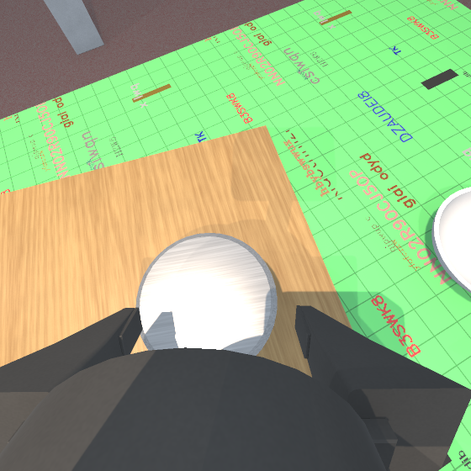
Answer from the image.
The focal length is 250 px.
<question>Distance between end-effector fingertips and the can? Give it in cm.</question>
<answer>3.2</answer>
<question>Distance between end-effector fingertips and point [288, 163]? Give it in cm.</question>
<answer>15.4</answer>
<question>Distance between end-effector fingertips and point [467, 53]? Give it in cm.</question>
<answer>35.8</answer>
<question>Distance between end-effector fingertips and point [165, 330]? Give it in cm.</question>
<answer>4.3</answer>
